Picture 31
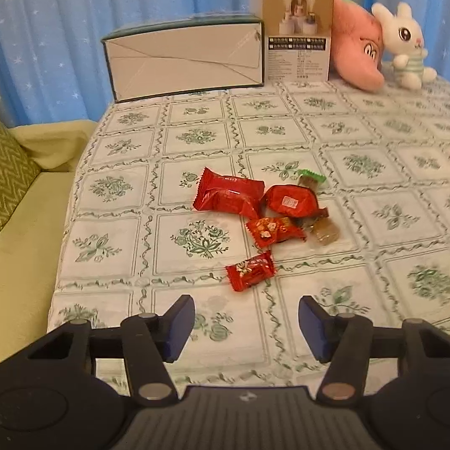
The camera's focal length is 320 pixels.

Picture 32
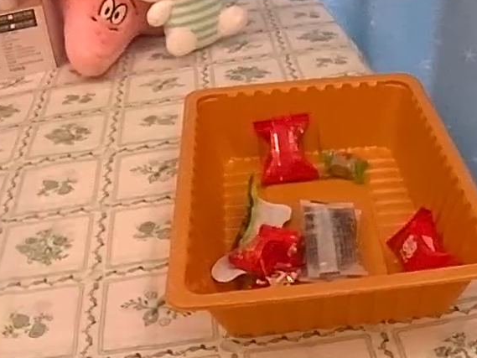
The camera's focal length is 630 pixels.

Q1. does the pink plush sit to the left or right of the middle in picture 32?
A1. left

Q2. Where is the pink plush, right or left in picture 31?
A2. right

